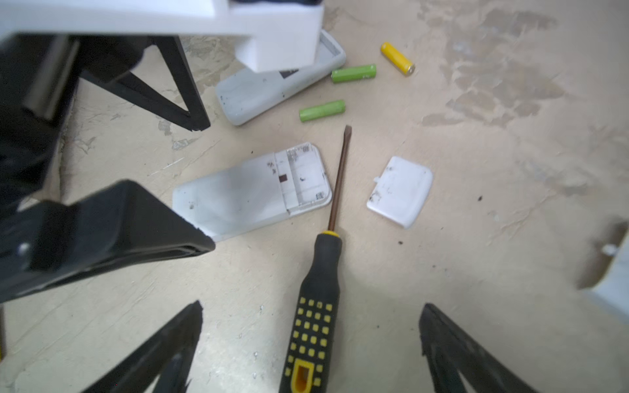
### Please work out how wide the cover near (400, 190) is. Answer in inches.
1.5 inches, roughly.

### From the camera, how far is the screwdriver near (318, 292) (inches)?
5.2 inches or so.

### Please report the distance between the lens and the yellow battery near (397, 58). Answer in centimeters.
21.5 centimeters from the camera.

